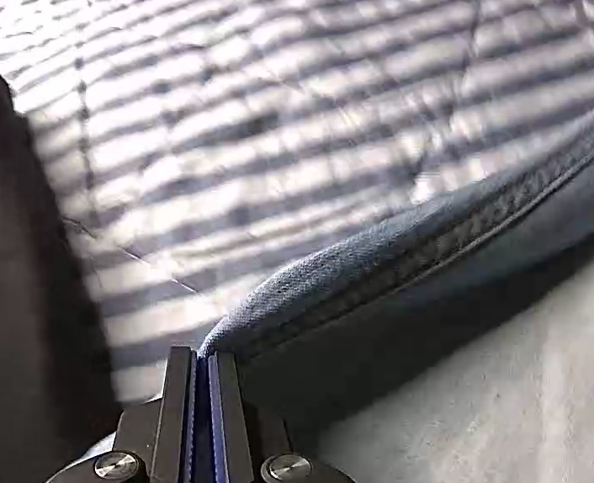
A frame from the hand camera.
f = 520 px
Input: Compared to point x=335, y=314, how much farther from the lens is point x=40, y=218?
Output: About 68 mm.
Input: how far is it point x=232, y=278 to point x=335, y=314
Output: About 77 mm.
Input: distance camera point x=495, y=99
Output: About 217 mm.
